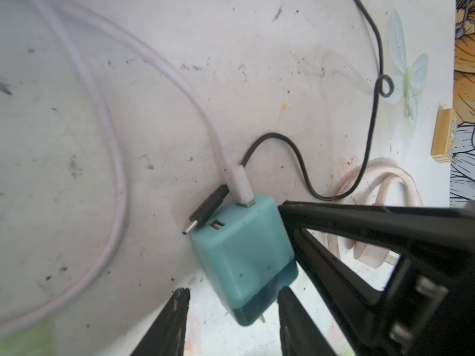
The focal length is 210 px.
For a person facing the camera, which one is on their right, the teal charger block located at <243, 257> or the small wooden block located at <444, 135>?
The teal charger block.
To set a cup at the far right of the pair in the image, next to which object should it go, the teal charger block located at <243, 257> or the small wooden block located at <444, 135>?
The small wooden block.
